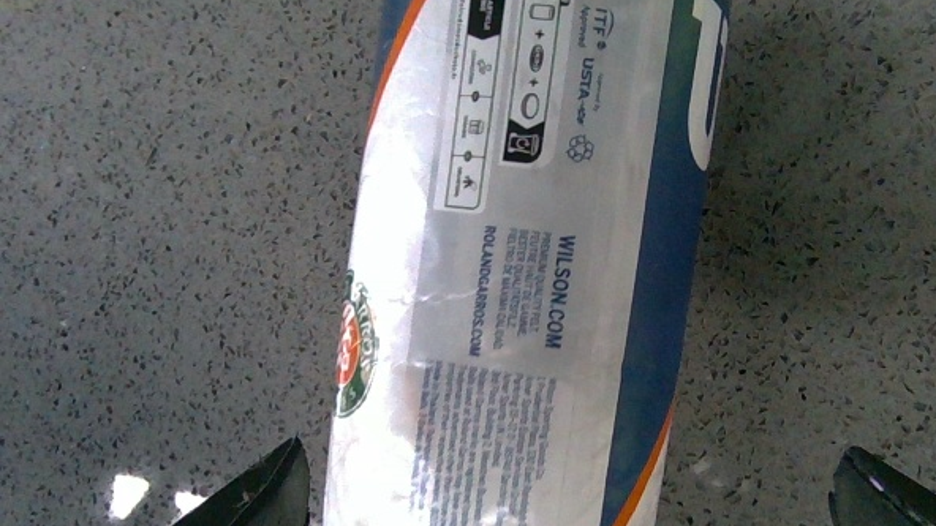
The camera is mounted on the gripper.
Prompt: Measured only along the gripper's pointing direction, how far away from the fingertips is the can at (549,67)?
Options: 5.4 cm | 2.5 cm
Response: 2.5 cm

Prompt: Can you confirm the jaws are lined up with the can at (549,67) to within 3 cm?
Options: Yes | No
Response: No

